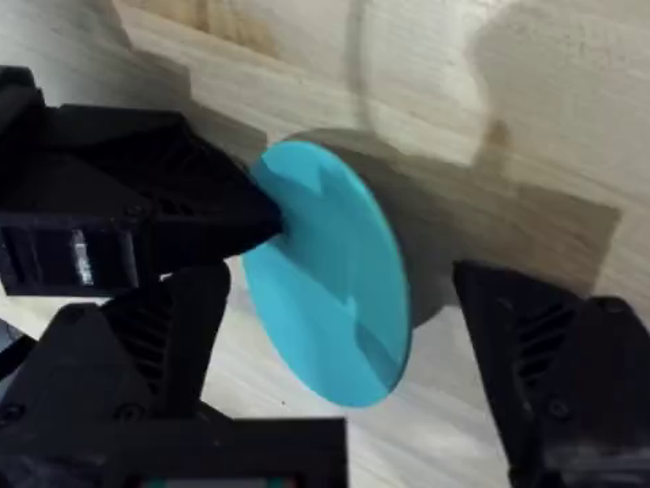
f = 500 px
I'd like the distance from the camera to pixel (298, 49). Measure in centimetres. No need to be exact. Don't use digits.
Nineteen centimetres
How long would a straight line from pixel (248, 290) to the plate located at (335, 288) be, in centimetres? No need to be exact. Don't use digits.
Seven centimetres
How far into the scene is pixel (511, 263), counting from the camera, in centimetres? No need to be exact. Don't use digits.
Nineteen centimetres
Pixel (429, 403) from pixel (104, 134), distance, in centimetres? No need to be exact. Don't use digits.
Twenty centimetres
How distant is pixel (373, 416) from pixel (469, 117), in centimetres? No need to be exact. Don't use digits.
Nineteen centimetres
